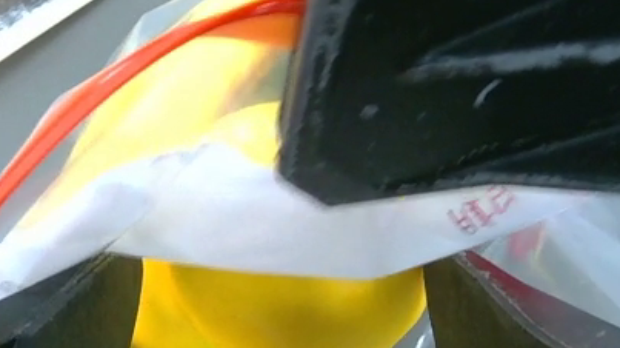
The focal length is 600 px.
1. how far from the yellow fruit at (270, 327) are the gripper tips right now
The fingertips are 2.1 centimetres from the yellow fruit at (270, 327).
